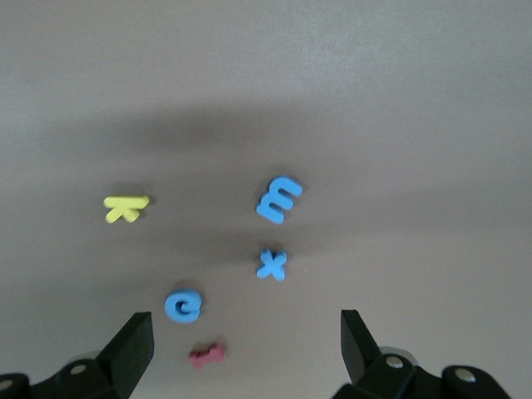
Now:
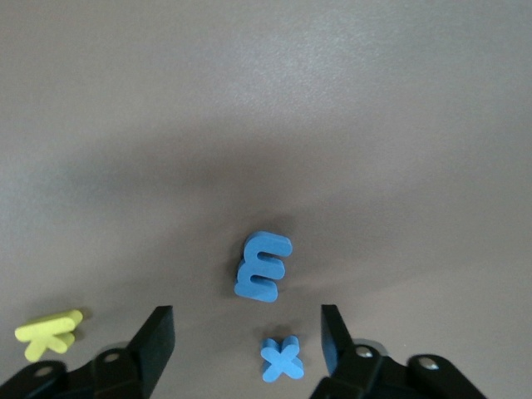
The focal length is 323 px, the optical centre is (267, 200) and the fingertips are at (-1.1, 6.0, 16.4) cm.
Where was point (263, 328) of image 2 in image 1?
[266, 240]
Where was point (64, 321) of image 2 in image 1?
[139, 200]
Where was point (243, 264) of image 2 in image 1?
[267, 193]
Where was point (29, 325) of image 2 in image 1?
[115, 197]
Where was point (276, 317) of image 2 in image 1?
[277, 235]
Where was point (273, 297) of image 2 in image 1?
[279, 220]
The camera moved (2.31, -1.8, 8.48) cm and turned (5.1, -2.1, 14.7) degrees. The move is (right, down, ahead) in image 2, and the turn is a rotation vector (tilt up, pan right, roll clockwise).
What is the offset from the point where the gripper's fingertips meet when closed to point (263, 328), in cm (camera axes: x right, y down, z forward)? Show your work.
Same point in image 1: (266, 240)
Lens distortion: small
Corrected for the turn = (266, 240) rotated by (-5.1, 2.1, -14.7) degrees = (292, 267)
Shift in y = 267 − 328 = -61 px
Pixels from centre = 267 − 200 = 67 px
Depth = (focal length × move down − pixels from centre × move ahead) / shift = (323 × (-1.8) − 67 × 8.48) / (-61) = (-581.4 − 568.16) / (-61) = -1149.56 / (-61) = 18.8 cm
Right of the camera = (x − centre x) × depth / focal length = (263 − 267) × 18.8 / 323 = -0.2 cm
Down from the camera = (y − centre y) × depth / focal length = (328 − 200) × 18.8 / 323 = 7.5 cm
From the fingertips = (right, down, depth) − fingertips = (-0.2, 7.5, 18.8) − (-1.1, 6.0, 16.4) = (0.9, 1.5, 2.4) cm
If I closed now, would that point be between the fingertips? no
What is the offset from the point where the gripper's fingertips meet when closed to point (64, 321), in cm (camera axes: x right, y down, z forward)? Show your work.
Same point in image 1: (139, 200)
Lens distortion: small
Corrected for the turn = (139, 200) rotated by (-5.1, 2.1, -14.7) degrees = (159, 259)
Shift in x = 159 − 64 = 95 px
Pixels from centre = 159 − 267 = -108 px
Depth = (focal length × move right − pixels from centre × move ahead) / shift = (323 × 2.31 − (-108) × 8.48) / 95 = (746.13 − (-915.84)) / 95 = 1661.97 / 95 = 17.5 cm
Right of the camera ≈ -11.2 cm
Down from the camera ≈ 6.6 cm
From the fingertips = (right, down, depth) − fingertips = (-11.2, 6.6, 17.5) − (-1.1, 6.0, 16.4) = (-10.1, 0.6, 1.1) cm
If I closed now, would that point be between the fingertips? no
